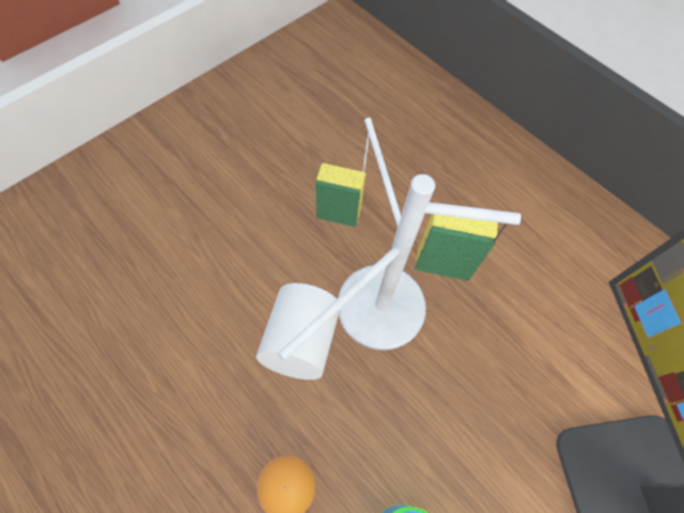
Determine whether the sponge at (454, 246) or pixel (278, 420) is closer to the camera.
sponge at (454, 246)
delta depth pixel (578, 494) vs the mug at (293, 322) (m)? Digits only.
0.142
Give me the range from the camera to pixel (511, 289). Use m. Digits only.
0.742
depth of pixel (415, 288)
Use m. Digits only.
0.721
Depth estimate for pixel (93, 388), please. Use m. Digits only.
0.652
